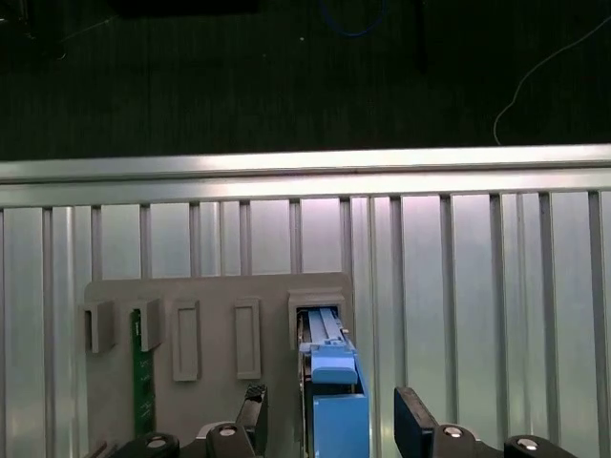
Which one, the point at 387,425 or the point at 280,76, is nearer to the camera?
the point at 387,425

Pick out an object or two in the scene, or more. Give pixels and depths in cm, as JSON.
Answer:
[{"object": "grey holder", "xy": [215, 297], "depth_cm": 28.7}, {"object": "slatted table", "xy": [477, 248], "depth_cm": 29.8}, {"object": "disk", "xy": [336, 427], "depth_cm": 13.9}]

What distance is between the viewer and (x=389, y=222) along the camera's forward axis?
29.9cm

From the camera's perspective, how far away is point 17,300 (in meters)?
0.295

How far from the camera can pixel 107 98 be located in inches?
43.00

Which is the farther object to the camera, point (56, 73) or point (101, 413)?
point (56, 73)

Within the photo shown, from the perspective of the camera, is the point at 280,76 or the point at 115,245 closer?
the point at 115,245

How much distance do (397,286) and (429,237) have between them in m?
0.046

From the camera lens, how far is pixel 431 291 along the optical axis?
298mm

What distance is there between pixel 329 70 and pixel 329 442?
110.3cm

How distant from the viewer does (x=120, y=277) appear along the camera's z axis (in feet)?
0.969

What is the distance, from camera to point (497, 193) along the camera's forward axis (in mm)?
300

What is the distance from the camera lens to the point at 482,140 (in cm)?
107.8

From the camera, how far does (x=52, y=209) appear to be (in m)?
0.298

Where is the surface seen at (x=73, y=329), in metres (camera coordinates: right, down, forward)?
(-0.183, 0.076, 0.295)

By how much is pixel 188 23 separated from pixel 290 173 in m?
1.031

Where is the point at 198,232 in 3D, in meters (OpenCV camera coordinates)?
(-0.085, -0.001, 0.299)

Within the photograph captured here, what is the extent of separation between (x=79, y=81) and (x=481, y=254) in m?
1.222
